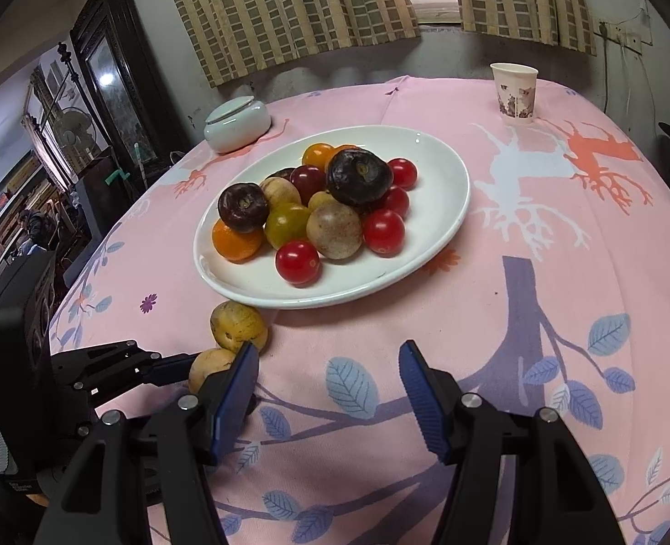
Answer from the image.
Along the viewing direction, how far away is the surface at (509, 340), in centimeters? 14.2
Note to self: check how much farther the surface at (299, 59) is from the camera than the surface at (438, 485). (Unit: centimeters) 78.8
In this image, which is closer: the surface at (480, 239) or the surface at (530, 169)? surface at (480, 239)
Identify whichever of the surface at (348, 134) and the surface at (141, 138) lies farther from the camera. surface at (141, 138)
